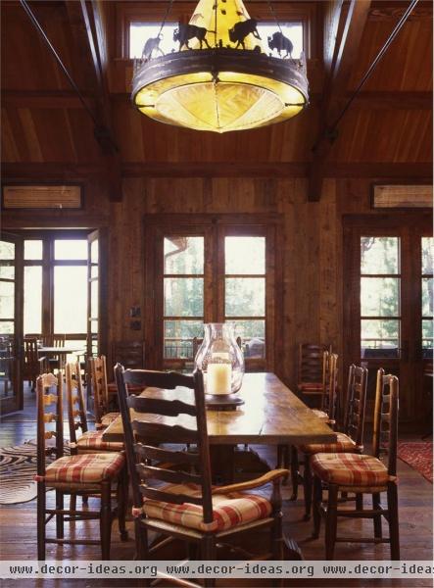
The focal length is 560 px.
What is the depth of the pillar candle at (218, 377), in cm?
307.2
